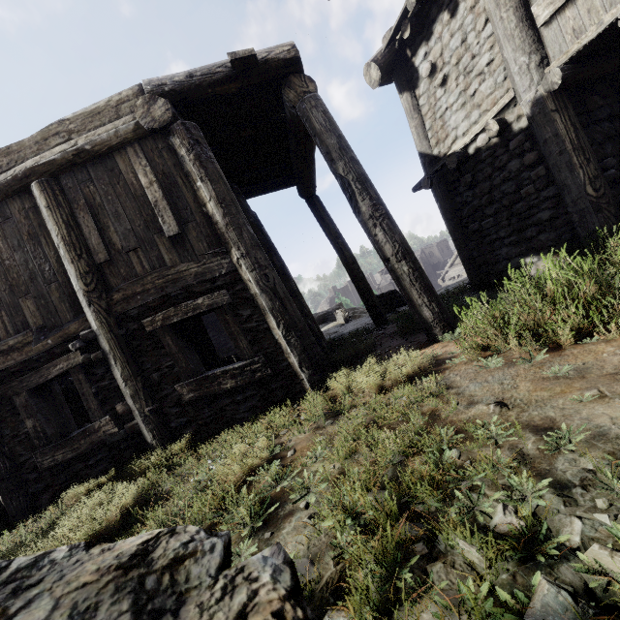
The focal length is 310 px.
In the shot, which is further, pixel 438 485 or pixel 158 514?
pixel 158 514

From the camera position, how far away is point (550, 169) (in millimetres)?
5125

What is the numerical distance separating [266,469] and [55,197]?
5242 millimetres

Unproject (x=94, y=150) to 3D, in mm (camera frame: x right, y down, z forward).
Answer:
(-3373, -2494, 4852)

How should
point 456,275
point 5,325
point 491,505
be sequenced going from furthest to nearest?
1. point 456,275
2. point 5,325
3. point 491,505

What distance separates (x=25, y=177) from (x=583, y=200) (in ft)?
28.7

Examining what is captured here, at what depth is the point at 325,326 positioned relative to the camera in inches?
758

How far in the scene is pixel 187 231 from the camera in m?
4.79

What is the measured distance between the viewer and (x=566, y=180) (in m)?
4.92

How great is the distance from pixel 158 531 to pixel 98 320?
4.77 metres

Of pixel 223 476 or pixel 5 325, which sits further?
pixel 5 325

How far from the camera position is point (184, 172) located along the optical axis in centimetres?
482

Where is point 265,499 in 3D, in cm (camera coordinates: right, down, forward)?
(-32, 138, 226)

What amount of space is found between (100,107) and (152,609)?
6.46 meters

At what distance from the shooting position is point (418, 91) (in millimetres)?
7188

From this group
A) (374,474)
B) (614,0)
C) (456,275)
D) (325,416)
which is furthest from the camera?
(456,275)

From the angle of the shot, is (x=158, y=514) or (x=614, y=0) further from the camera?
(x=614, y=0)

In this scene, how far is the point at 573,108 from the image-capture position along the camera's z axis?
4930 mm

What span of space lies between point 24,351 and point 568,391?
681 cm

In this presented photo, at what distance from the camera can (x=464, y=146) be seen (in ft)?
21.1

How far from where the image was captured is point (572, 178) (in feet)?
15.9

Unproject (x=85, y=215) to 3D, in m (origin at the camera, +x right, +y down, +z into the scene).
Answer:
(-3.52, -1.48, 4.86)

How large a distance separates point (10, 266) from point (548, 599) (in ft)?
22.9
